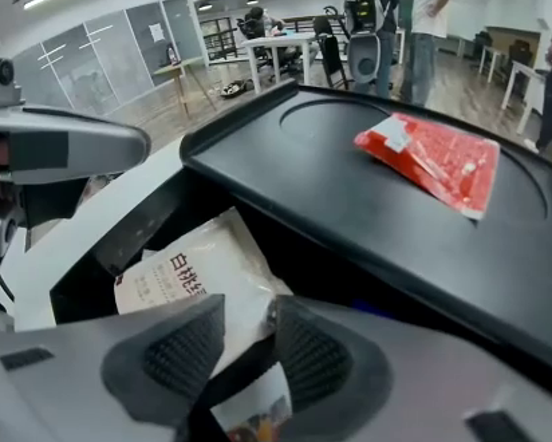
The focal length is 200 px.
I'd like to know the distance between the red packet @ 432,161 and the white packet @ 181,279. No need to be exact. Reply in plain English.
In the real scene, the red packet @ 432,161 and the white packet @ 181,279 are separated by 6 inches, point to point.
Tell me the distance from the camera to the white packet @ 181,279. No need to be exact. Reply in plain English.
In camera coordinates, the white packet @ 181,279 has a depth of 5 inches.
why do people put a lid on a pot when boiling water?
it keeps the heat in so the water boils faster.
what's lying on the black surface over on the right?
it's a shiny red packet with a pale patch at one end.
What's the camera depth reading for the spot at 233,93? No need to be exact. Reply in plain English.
In camera coordinates, the spot at 233,93 has a depth of 99 inches.
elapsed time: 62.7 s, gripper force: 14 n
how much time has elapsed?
62.7 s
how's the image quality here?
a bit soft, with wide-angle distortion
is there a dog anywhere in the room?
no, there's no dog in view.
